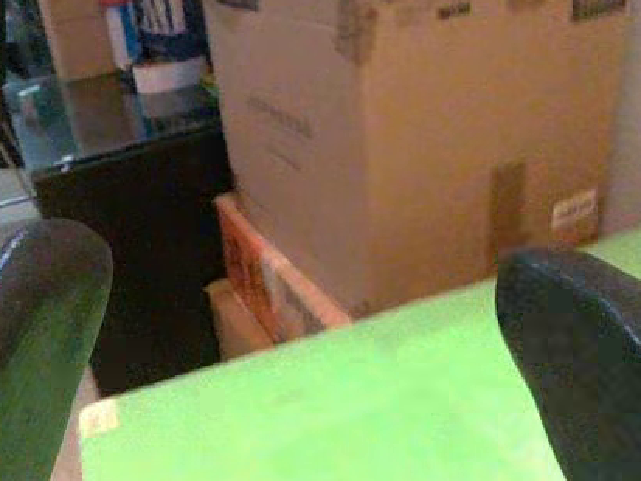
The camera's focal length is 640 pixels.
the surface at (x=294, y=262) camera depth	0.745 meters
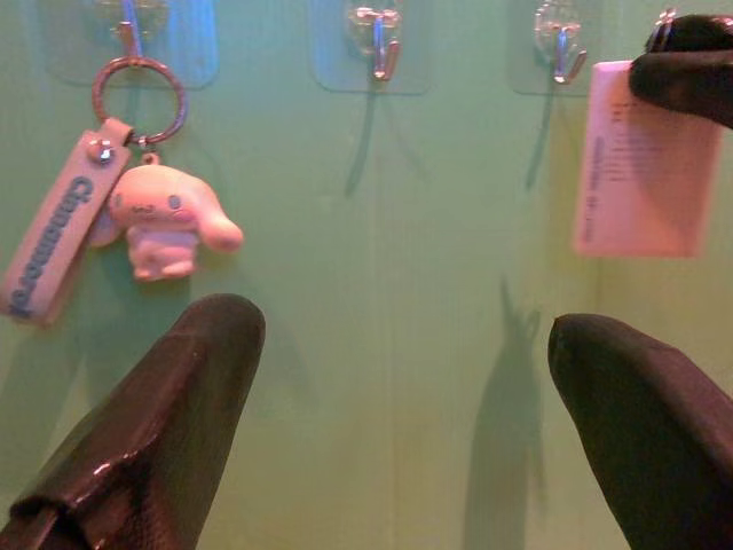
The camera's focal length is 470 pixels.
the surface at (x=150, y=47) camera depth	0.156 meters
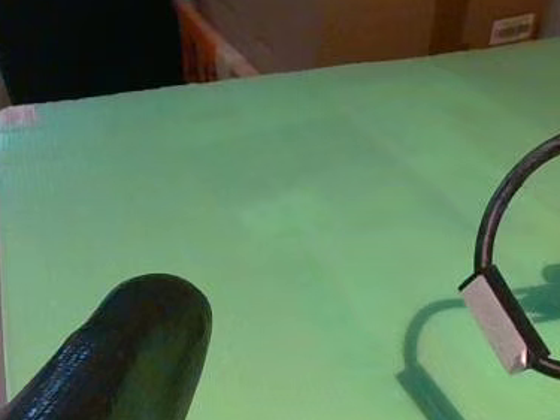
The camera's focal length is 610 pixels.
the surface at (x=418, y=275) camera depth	0.289 meters
